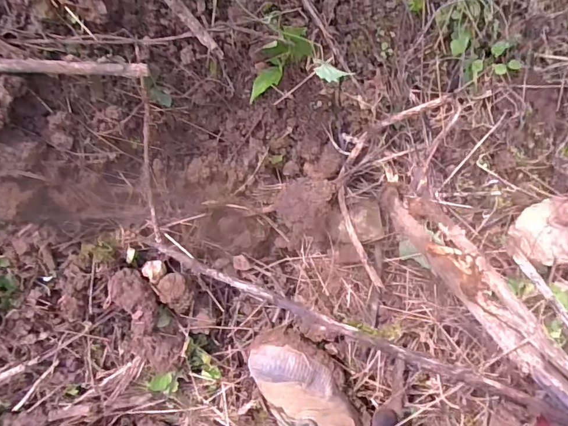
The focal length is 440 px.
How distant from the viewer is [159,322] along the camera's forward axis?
1.509ft

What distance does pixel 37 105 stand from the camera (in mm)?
390

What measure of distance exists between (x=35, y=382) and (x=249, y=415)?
248 mm

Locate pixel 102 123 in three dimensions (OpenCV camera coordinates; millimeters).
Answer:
(-167, -82, 403)

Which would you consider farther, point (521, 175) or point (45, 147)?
point (521, 175)

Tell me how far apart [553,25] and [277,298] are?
0.43 meters

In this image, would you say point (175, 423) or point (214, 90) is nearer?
point (214, 90)

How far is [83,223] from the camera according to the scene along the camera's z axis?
415 mm

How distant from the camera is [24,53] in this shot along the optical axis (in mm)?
353

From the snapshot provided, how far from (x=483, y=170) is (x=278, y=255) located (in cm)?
26.9

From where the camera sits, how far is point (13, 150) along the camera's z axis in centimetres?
36.7

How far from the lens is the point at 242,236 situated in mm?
499

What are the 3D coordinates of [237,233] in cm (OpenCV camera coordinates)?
(-5.2, 2.3, 50.0)

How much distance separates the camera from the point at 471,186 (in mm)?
543

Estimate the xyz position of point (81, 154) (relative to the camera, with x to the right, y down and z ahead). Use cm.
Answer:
(-18.8, -5.5, 40.7)

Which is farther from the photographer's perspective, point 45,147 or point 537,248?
point 537,248

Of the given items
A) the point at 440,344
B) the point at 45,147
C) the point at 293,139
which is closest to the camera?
the point at 45,147

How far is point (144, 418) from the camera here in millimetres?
556

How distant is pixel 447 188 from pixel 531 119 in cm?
12.4

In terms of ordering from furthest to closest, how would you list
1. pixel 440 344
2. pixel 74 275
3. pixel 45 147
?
pixel 440 344, pixel 74 275, pixel 45 147

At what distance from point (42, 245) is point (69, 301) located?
59 mm

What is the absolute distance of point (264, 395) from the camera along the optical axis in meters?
0.54

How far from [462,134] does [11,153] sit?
465 mm
